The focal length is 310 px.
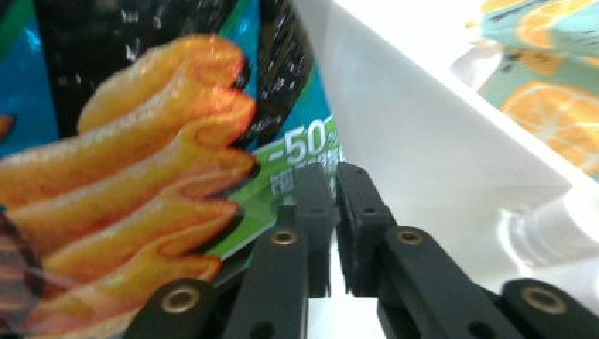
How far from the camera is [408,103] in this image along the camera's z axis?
0.117m

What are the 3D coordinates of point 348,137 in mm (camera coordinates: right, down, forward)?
(24, -16, 151)

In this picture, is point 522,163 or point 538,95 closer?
point 522,163

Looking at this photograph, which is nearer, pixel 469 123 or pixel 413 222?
pixel 469 123

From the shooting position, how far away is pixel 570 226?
0.283 feet

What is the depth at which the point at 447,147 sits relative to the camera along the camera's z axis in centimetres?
11.4

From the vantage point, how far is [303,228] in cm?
7.8

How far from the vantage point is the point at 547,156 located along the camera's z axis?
0.307ft

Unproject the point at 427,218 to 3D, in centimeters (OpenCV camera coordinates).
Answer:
(5.7, 2.2, 13.7)

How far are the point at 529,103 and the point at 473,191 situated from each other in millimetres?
60

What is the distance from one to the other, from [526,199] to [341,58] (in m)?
0.087

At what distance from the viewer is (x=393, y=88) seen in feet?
0.389

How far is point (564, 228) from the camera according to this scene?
88mm

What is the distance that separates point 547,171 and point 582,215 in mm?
15

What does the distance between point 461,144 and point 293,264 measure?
0.081m

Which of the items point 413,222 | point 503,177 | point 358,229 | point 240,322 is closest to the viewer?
point 240,322

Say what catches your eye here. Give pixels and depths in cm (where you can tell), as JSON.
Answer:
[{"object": "white bin wall", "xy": [416, 141], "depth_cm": 12.3}, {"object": "chip bag", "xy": [141, 163]}]

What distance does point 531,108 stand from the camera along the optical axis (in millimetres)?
136
